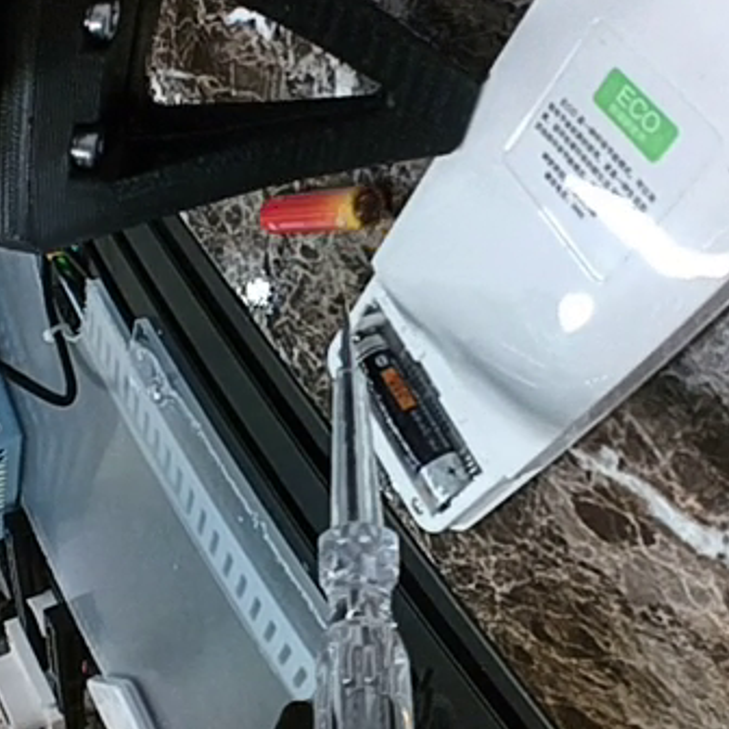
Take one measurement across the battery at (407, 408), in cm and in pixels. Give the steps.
True size ≈ 4.3 cm
Edges: (362, 326), (455, 495)
Size in pixels = √((455 - 362)² + (495 - 326)²) = 193 px
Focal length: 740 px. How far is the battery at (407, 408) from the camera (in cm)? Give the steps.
Depth = focal length · true size / size in pixels = 740 · 4.3 / 193 = 16.5 cm
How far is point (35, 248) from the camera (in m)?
0.111
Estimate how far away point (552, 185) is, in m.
0.113
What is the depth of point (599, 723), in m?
0.153
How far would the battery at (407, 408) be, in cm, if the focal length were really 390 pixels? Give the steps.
Depth = focal length · true size / size in pixels = 390 · 4.3 / 193 = 8.7 cm
